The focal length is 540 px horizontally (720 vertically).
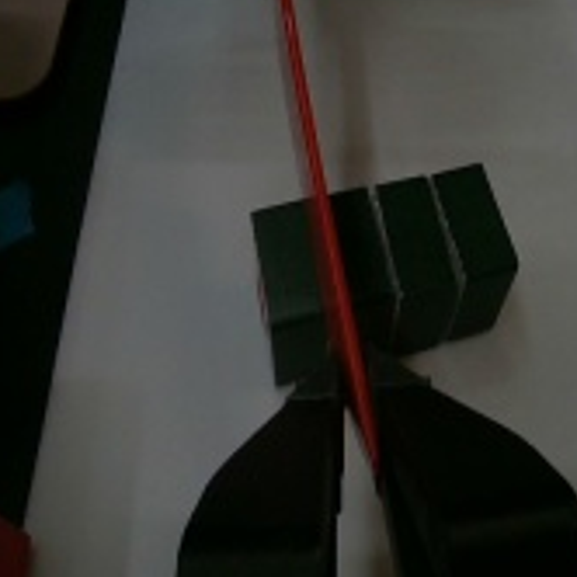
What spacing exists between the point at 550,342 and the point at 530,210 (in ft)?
0.16

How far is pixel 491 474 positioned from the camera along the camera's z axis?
78mm

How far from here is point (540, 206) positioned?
0.22 metres

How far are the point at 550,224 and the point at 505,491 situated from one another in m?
0.17

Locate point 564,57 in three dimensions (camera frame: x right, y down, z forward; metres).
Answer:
(0.137, -0.086, 0.251)

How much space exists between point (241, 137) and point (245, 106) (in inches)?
0.55

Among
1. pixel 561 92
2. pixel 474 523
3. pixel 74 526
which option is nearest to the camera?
pixel 474 523

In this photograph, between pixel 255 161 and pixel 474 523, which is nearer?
pixel 474 523

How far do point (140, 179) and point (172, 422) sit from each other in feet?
0.29

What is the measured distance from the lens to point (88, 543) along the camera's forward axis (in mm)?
174

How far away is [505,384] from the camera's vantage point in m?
0.18

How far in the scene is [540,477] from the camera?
0.07 meters

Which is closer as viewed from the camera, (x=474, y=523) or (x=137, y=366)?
(x=474, y=523)

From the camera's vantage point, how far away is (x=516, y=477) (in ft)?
0.25

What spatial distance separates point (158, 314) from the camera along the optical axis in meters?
0.21

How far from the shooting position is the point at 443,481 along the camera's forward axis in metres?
0.08

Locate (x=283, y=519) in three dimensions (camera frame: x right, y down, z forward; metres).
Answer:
(-0.001, 0.024, 0.075)

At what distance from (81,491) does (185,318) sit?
2.21 inches

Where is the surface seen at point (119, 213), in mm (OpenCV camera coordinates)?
(-69, -23, 230)

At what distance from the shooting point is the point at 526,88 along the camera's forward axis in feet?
0.80

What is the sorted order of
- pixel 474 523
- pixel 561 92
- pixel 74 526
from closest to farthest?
pixel 474 523 → pixel 74 526 → pixel 561 92

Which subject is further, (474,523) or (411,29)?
(411,29)

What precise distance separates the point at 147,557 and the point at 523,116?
206 millimetres
